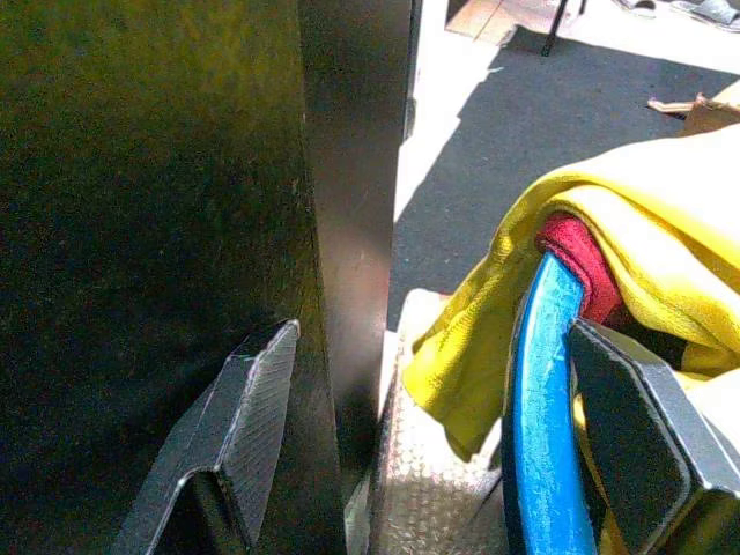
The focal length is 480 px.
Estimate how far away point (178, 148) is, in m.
0.08
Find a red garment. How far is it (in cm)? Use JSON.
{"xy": [578, 249], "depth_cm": 11.7}
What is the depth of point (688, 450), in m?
0.07
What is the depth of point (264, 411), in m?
0.09
